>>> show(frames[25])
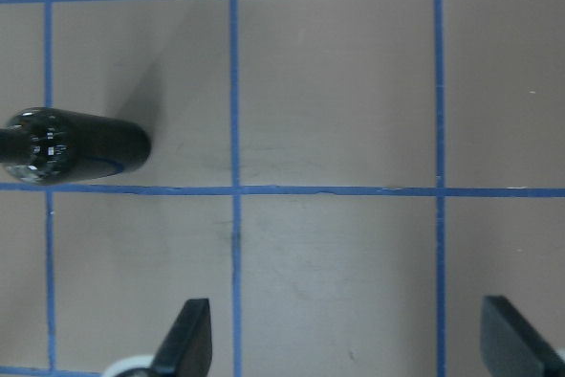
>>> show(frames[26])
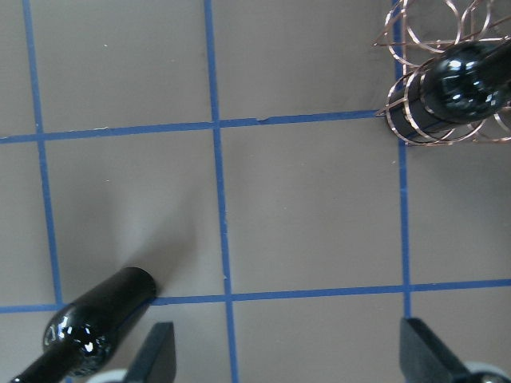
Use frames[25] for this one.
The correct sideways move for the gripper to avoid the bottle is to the right.
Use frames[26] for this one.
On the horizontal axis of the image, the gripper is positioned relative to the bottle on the right.
